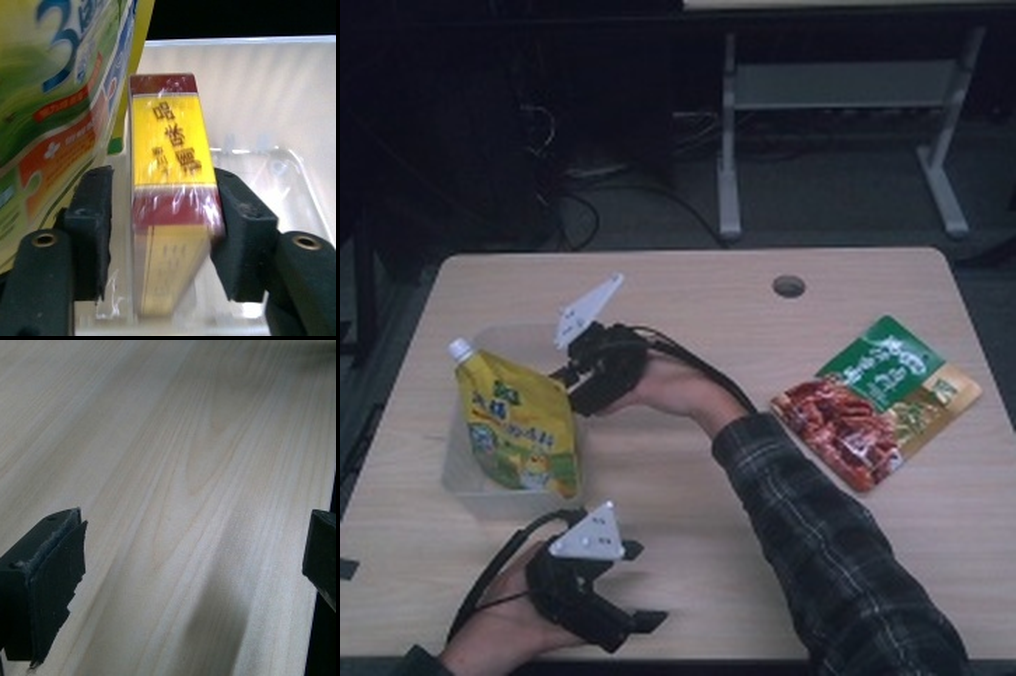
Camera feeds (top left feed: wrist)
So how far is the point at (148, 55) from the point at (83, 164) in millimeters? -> roughly 88 millimetres
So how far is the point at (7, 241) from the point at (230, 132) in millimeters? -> roughly 185 millimetres
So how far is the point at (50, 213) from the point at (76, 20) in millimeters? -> roughly 70 millimetres
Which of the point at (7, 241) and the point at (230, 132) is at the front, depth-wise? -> the point at (7, 241)
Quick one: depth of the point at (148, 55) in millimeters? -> roughly 178 millimetres
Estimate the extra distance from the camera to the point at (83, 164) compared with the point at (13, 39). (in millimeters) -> roughly 63 millimetres
